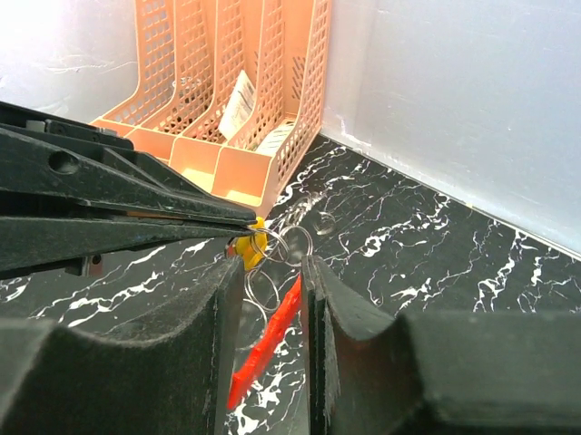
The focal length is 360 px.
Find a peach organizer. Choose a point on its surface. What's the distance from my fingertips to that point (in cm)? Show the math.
Where the fingertips would meet: pixel (271, 261), depth: about 14.9 cm
Peach organizer: pixel (196, 44), depth: about 66.6 cm
Ahead = object depth - fingertip depth = 66.6 - 14.9 = 51.7 cm
Right of the fingertips: about -17.0 cm
Down from the fingertips: about -34.8 cm
Total distance = sqrt(ahead^2 + right^2 + down^2) = sqrt(51.7^2 + (-17.0)^2 + (-34.8)^2) = 64.6 cm
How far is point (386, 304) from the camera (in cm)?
44.5
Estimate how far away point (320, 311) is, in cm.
8.7
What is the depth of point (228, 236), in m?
0.165
